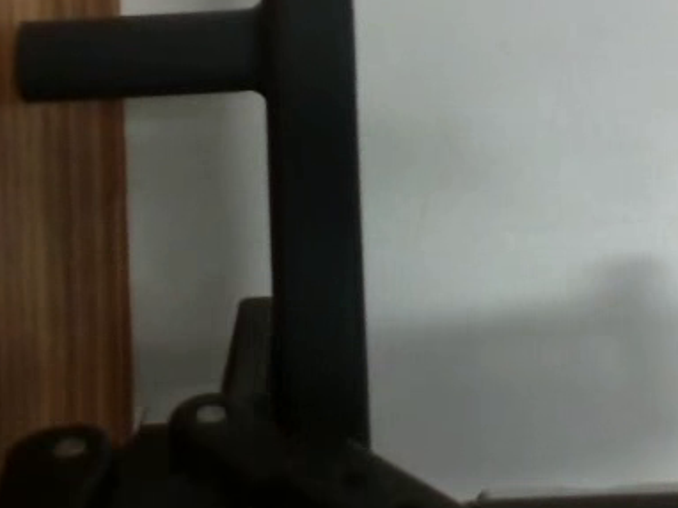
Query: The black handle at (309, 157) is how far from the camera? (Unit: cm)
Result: 16.2
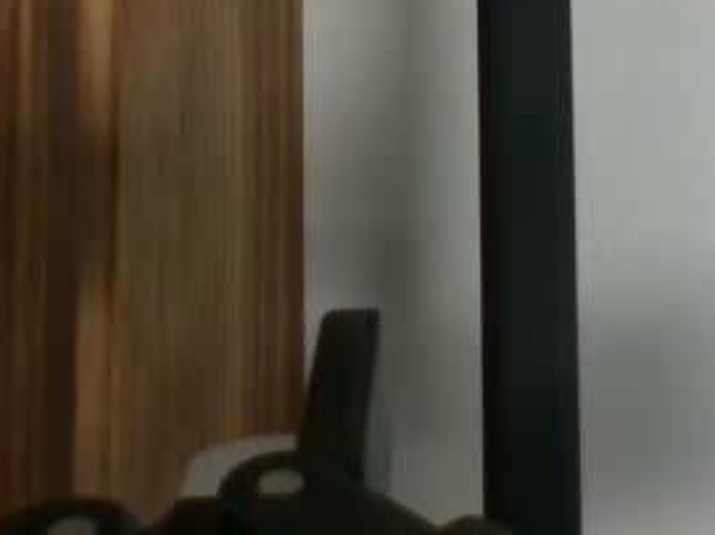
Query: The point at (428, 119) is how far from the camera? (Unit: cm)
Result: 30.6
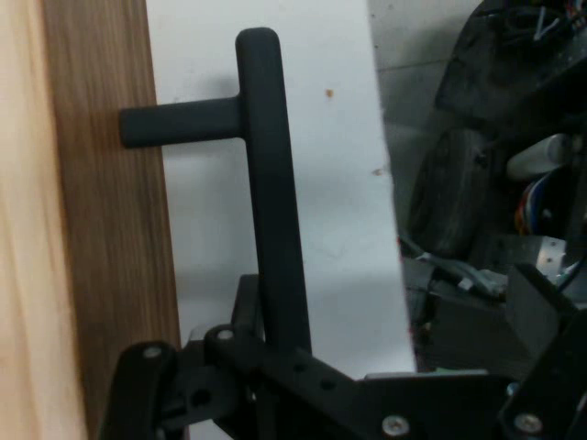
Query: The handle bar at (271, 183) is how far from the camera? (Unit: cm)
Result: 17.5
